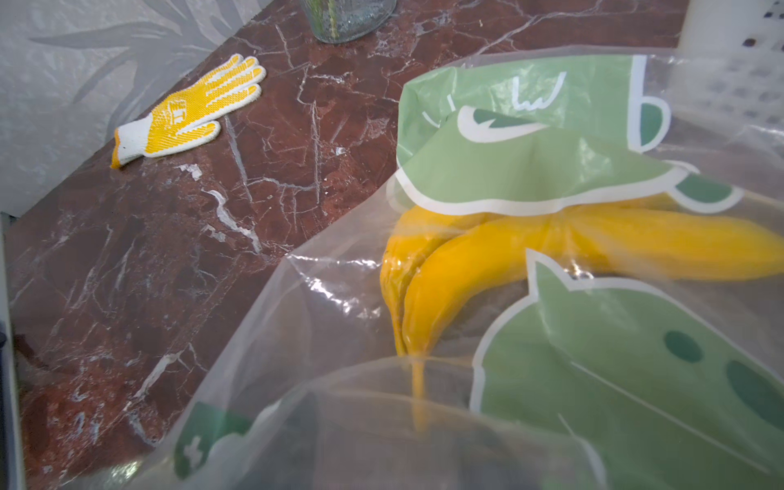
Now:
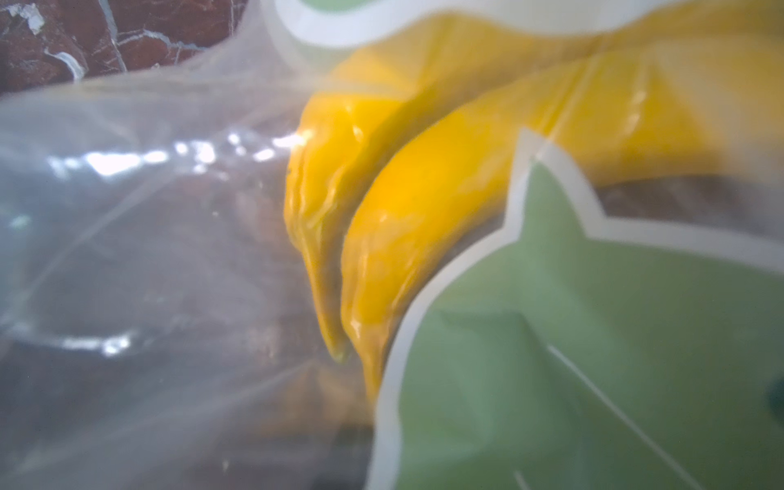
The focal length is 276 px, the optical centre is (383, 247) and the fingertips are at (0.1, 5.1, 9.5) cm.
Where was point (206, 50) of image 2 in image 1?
[301, 187]
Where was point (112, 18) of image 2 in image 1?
[244, 171]
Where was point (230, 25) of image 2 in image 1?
[315, 174]
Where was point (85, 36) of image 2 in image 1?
[227, 181]
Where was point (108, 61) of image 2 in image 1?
[240, 194]
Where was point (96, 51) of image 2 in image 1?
[234, 189]
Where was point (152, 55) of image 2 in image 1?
[268, 191]
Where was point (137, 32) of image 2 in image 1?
[259, 178]
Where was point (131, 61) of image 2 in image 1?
[255, 194]
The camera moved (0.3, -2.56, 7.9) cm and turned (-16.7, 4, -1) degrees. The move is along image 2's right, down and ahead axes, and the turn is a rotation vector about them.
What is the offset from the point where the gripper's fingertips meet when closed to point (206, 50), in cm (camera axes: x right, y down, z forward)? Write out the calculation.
Same point in image 1: (301, 187)
Lens distortion: small
Without the rotation = (301, 187) rotated by (16.7, -4, 1) degrees = (270, 89)
Disparity in x = 270 - 206 = 64 px
Pixels from centre = 270 - 383 = -113 px
Depth = (focal length · move right - pixels from centre · move ahead) / disparity = (276 · 0.3 - (-113) · 7.9) / 64 = (82.8 - (-892.7)) / 64 = 975.5 / 64 = 15.2 cm
Right of the camera ≈ -9.8 cm
Down from the camera ≈ -10.1 cm
From the fingertips = (right, down, depth) - fingertips = (-9.8, -10.1, 15.2) - (0.1, 5.1, 9.5) = (-9.9, -15.2, 5.7) cm
Between the fingers? no
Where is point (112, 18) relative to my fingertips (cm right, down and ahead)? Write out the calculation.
Same point in image 1: (244, 171)
Lens distortion: small
Without the rotation = (244, 171) rotated by (16.7, -4, 1) degrees = (199, 65)
Disparity in x = 199 - 112 = 87 px
Pixels from centre = 199 - 383 = -184 px
Depth = (focal length · move right - pixels from centre · move ahead) / disparity = (276 · 0.3 - (-184) · 7.9) / 87 = (82.8 - (-1453.6)) / 87 = 1536.4 / 87 = 17.7 cm
Right of the camera ≈ -17.4 cm
Down from the camera ≈ -13.8 cm
From the fingertips = (right, down, depth) - fingertips = (-17.4, -13.8, 17.7) - (0.1, 5.1, 9.5) = (-17.5, -18.9, 8.2) cm
Between the fingers? no
